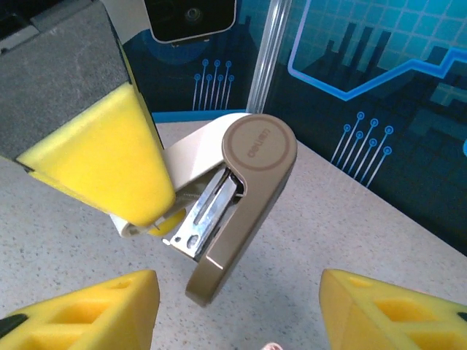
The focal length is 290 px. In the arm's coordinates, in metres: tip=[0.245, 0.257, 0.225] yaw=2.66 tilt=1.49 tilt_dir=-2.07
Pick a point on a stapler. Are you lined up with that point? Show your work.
Stapler: at (244, 193)
Going straight down, the gripper lands at: (238, 284)
Gap right in the image ≈ -0.004 m
Gap up in the image ≈ 0.014 m
Image right, in the arm's axes = (cos(yaw), sin(yaw)) = (cos(2.66), sin(2.66)) = (-0.886, 0.463)
Image up, in the arm's axes = (-sin(yaw), cos(yaw)) = (-0.463, -0.886)
Move = gap right × image right + gap up × image up = -0.004 × (-0.886, 0.463) + 0.014 × (-0.463, -0.886) = (-0.003, -0.014) m
Goal = tip + move = (0.245, 0.257) + (-0.003, -0.014) = (0.242, 0.243) m
Length of the move = √((-0.003)² + (-0.014)²) = 0.014 m
Lined up (within 0.02 m)? 0.014 < 0.02, so yes
